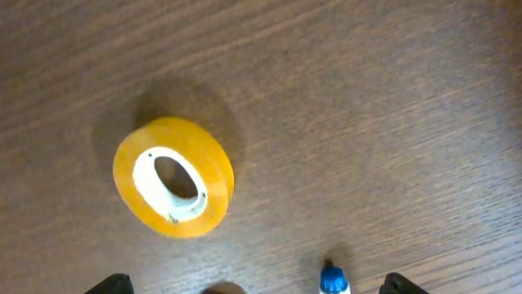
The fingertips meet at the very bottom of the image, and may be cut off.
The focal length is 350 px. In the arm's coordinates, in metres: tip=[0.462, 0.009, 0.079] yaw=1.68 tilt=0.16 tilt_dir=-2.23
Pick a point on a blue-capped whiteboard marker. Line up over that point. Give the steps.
Blue-capped whiteboard marker: at (336, 290)
Going straight down, the gripper lands at: (279, 175)
Gap right in the image ≈ 0.032 m
Gap up in the image ≈ -0.057 m
Image right, in the arm's axes = (cos(yaw), sin(yaw)) = (cos(1.68), sin(1.68)) = (-0.109, 0.994)
Image up, in the arm's axes = (-sin(yaw), cos(yaw)) = (-0.994, -0.109)
Move = gap right * image right + gap up * image up = 0.032 * (-0.109, 0.994) + (-0.057) * (-0.994, -0.109) = (0.053, 0.038) m
Target = tip + move = (0.462, 0.009) + (0.053, 0.038) = (0.515, 0.047) m
Distance to move = sqrt(0.053^2 + 0.038^2) = 0.065 m
Lined up to begin with (within 0.02 m)? 0.065 >= 0.02, so no
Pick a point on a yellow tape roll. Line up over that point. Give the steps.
Yellow tape roll: at (171, 138)
Going straight down, the gripper lands at: (279, 175)
Gap right in the image ≈ -0.047 m
Gap up in the image ≈ 0.022 m
Image right, in the arm's axes = (cos(yaw), sin(yaw)) = (cos(1.68), sin(1.68)) = (-0.109, 0.994)
Image up, in the arm's axes = (-sin(yaw), cos(yaw)) = (-0.994, -0.109)
Move = gap right * image right + gap up * image up = -0.047 * (-0.109, 0.994) + 0.022 * (-0.994, -0.109) = (-0.017, -0.049) m
Target = tip + move = (0.462, 0.009) + (-0.017, -0.049) = (0.445, -0.040) m
Distance to move = sqrt((-0.017)^2 + (-0.049)^2) = 0.052 m
Lined up to begin with (within 0.02 m)? 0.052 >= 0.02, so no
